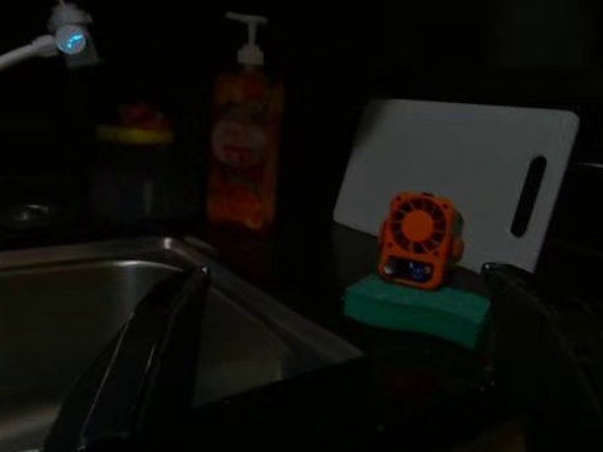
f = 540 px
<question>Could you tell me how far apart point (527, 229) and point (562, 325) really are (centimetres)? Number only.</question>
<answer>55.3</answer>
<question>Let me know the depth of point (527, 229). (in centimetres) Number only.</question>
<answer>59.2</answer>
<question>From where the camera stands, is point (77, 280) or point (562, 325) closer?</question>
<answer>point (562, 325)</answer>
